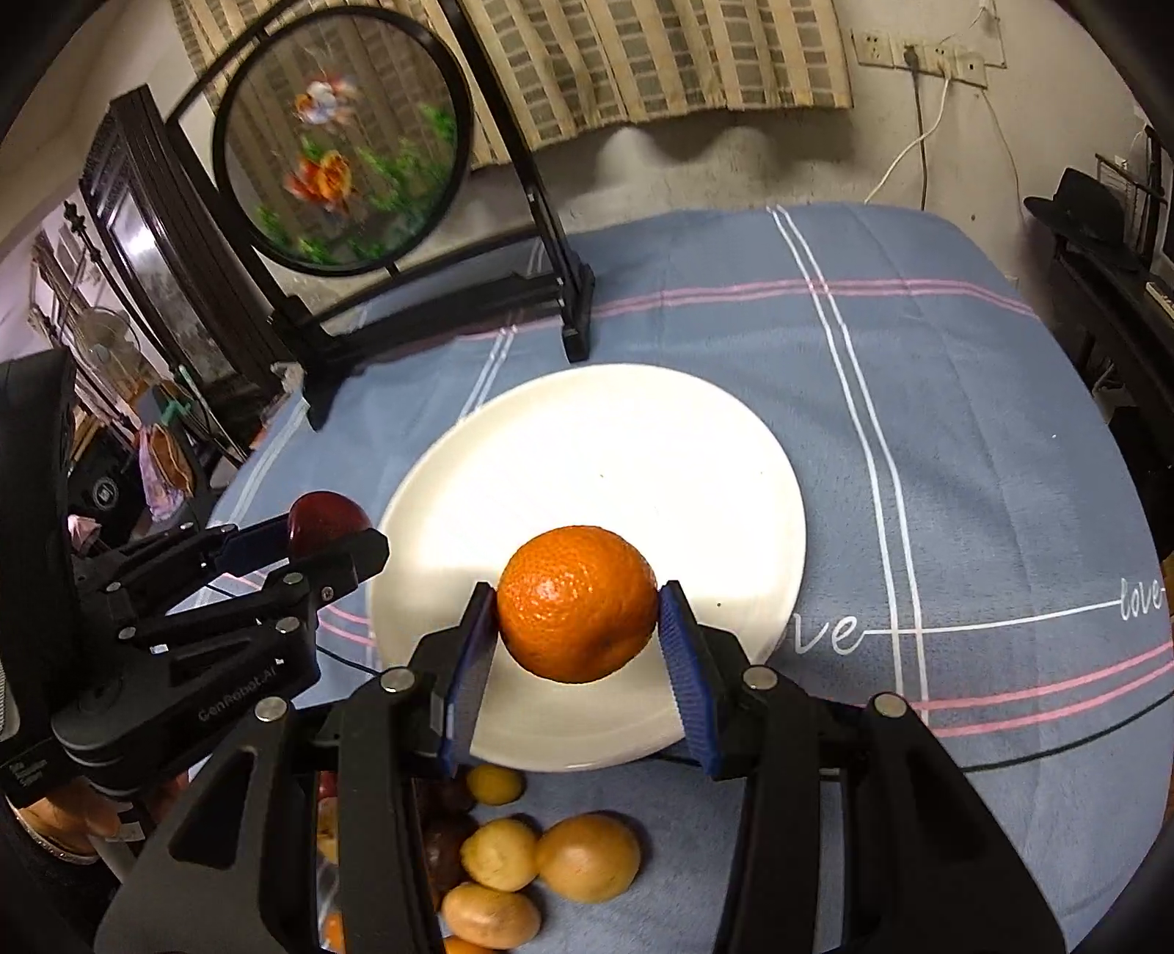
**Question:** distance from the white oval plate at 642,452 to the red fruit at 323,514?
**Answer:** 7.6 in.

**Question:** Could you tell me whether the orange at 577,594 would fit into a gap 0.69 in wide?
**Answer:** No.

**Question:** Tell me: the red fruit at 323,514 or the white oval plate, which is nearer the camera?
**Answer:** The red fruit.

